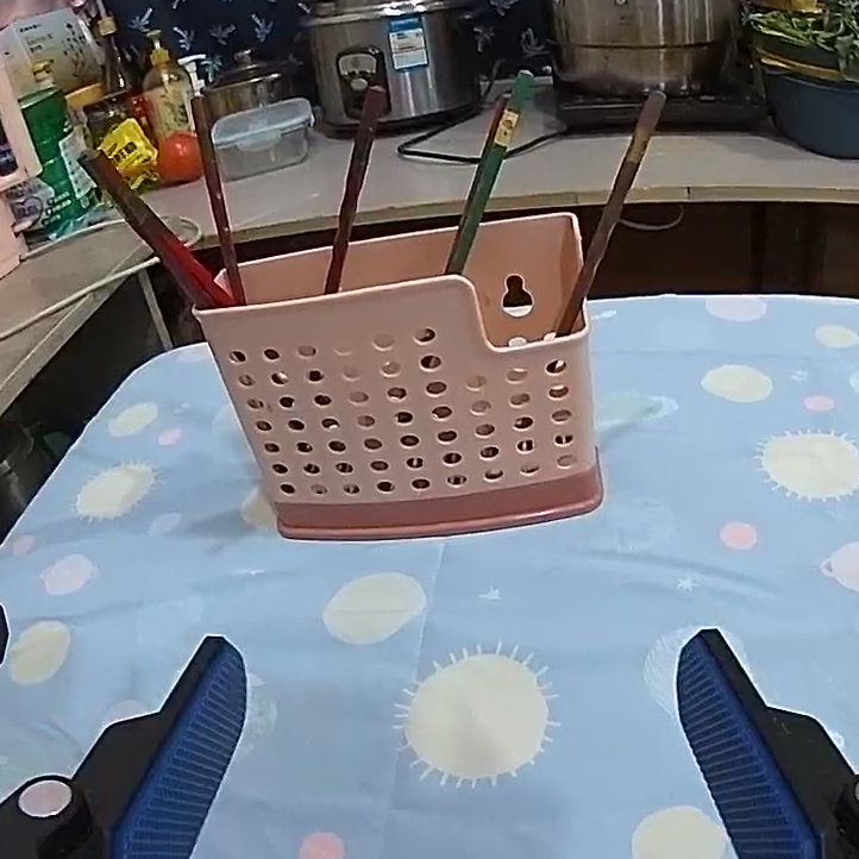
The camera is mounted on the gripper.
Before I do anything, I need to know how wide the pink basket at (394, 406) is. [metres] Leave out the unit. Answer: 0.179
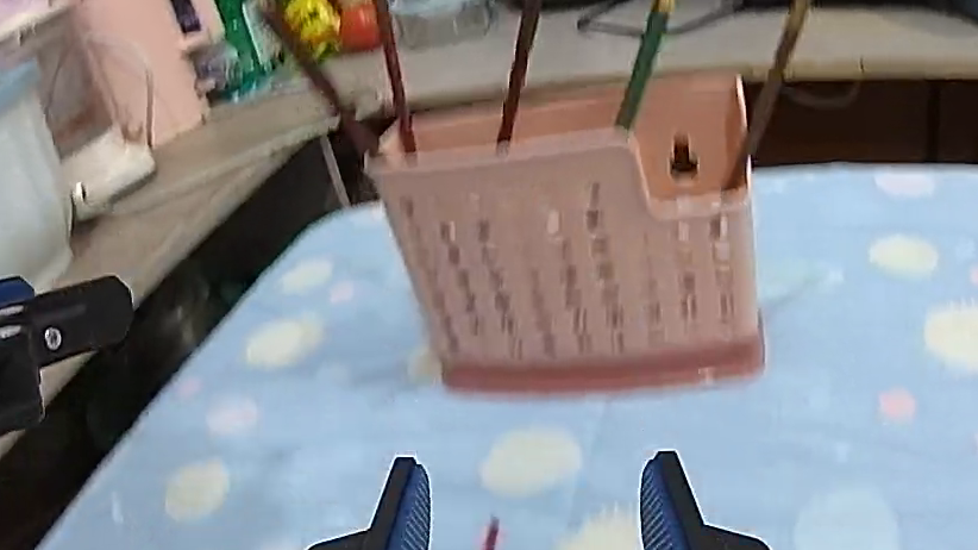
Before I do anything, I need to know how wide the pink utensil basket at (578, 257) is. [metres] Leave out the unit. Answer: 0.178
